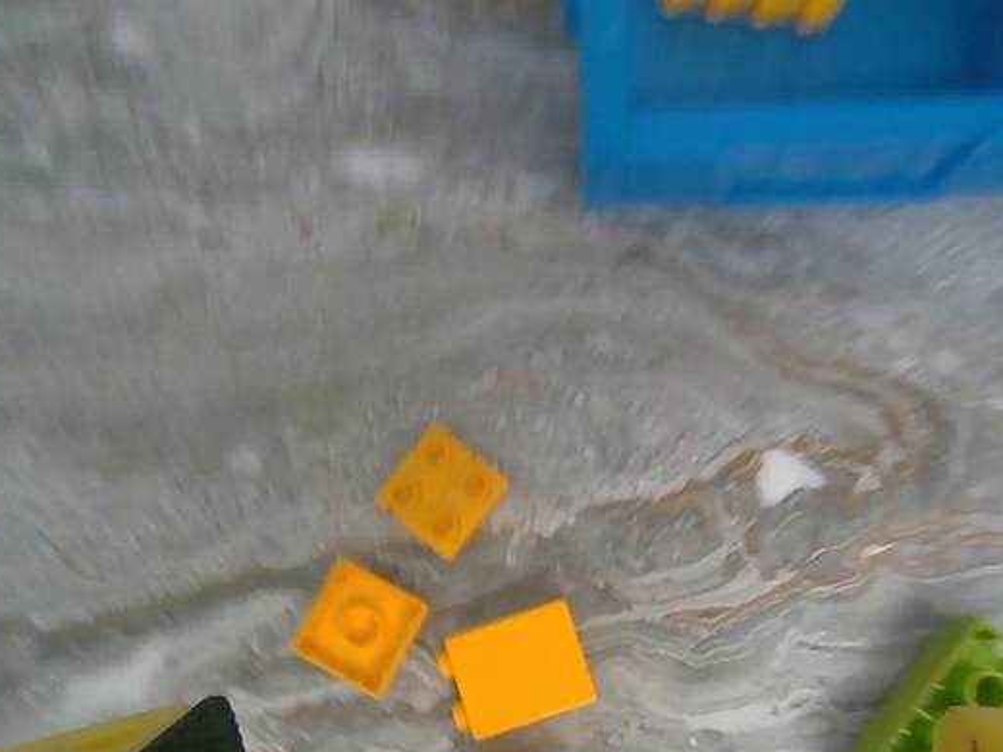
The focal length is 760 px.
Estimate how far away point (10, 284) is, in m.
0.27
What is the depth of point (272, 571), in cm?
24.8
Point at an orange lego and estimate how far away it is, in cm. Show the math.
Pixel: (363, 621)
Opposite edges: (336, 673), (386, 580)
Span in pixels = sqrt((386 - 336)**2 + (673 - 580)**2) = 106 px
True span ~ 3.2 cm
Depth = focal length * true span / span in pixels = 760 * 3.2 / 106 = 22.9 cm
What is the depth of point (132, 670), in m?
0.24
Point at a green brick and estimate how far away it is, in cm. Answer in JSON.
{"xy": [973, 666], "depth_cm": 21.9}
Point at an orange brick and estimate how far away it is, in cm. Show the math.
Pixel: (517, 670)
Opposite edges: (459, 690), (581, 649)
Span in pixels = sqrt((581 - 459)**2 + (690 - 649)**2) = 129 px
True span ~ 3.8 cm
Depth = focal length * true span / span in pixels = 760 * 3.8 / 129 = 22.4 cm
